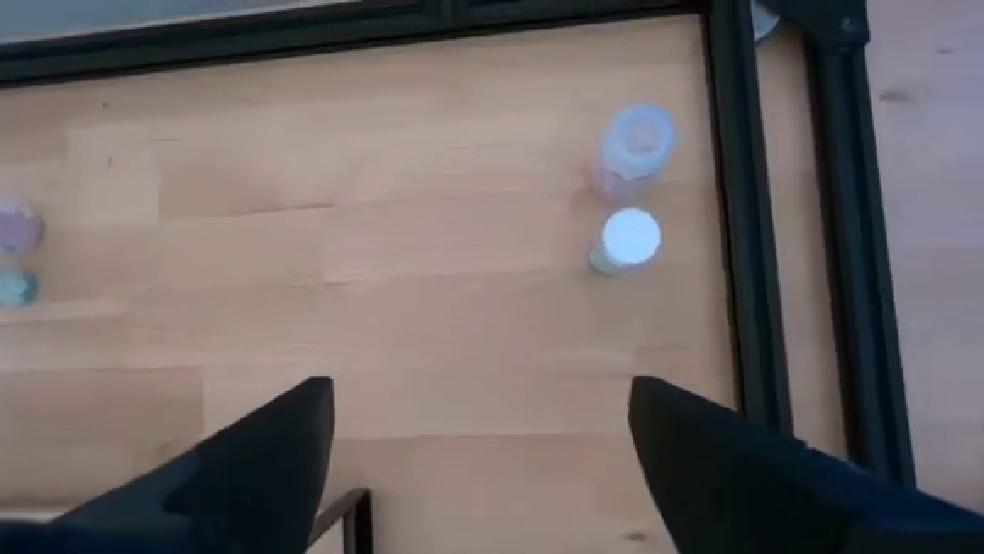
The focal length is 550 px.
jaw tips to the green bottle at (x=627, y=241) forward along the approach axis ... 15.5 centimetres
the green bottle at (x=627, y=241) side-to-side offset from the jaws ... right: 7.6 centimetres
